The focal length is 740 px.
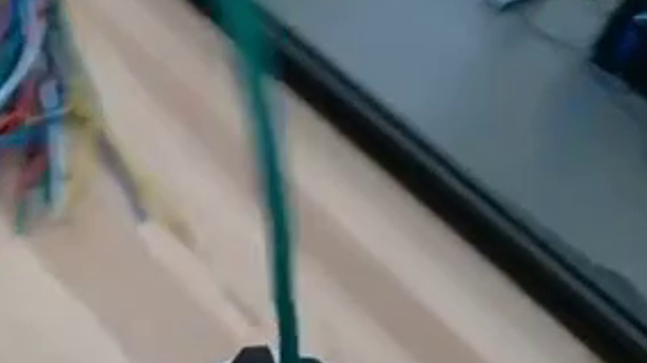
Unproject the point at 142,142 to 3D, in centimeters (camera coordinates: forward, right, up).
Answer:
(34.7, -8.6, 1.9)

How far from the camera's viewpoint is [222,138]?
0.371 m

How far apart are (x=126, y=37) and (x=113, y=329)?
18.9cm

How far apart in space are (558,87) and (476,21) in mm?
315

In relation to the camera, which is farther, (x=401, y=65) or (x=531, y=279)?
(x=401, y=65)

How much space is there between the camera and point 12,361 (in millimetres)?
245

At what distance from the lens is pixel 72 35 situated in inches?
14.97

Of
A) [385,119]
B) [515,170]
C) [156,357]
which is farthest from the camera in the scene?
[515,170]

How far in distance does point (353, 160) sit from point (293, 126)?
3.6cm

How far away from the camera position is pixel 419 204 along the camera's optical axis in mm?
389

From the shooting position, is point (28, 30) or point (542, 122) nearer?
point (28, 30)

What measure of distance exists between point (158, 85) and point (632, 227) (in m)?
1.680

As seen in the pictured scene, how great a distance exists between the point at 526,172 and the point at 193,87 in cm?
156.9

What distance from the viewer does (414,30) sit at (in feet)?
7.089

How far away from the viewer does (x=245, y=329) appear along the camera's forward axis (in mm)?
293

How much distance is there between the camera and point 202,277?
0.304 metres

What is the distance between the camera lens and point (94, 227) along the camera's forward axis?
301mm

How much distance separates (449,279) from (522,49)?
2.049m

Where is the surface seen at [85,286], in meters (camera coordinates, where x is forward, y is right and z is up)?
(0.278, -0.093, -0.041)

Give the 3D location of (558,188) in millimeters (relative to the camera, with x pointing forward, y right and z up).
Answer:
(1861, 549, -22)

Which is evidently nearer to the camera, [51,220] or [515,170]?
[51,220]

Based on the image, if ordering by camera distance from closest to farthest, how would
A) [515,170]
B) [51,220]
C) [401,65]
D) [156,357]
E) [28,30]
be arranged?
1. [156,357]
2. [51,220]
3. [28,30]
4. [515,170]
5. [401,65]

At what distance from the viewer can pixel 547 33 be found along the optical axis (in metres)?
2.429
